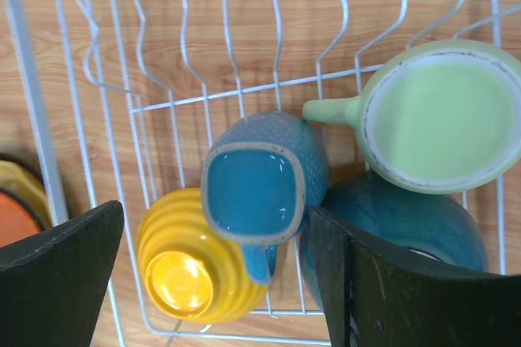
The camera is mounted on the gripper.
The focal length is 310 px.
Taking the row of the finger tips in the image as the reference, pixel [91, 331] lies below it.
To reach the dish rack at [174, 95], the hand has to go left.
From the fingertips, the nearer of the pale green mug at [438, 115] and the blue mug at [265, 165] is the blue mug.
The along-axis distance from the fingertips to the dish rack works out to 0.16m.
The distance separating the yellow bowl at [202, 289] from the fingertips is 0.10m.
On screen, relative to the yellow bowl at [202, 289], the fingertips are higher.
